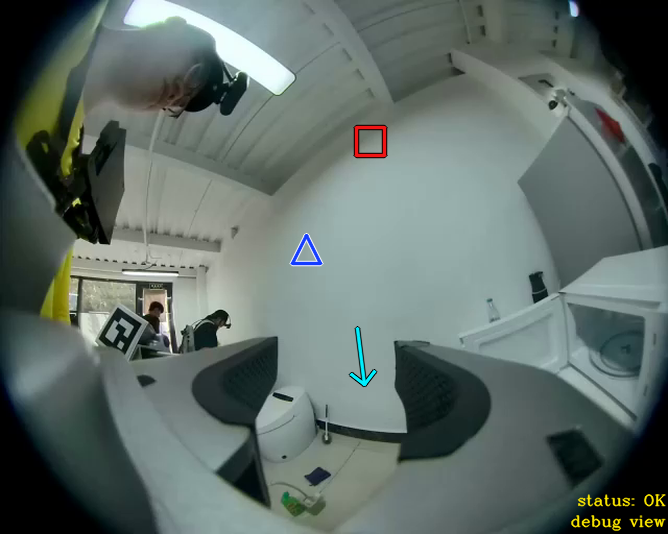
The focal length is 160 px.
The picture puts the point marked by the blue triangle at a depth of 147 cm.
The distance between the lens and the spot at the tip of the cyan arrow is 100 cm.
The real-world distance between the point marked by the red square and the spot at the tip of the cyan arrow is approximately 201 cm.
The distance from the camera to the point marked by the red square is 118 cm.
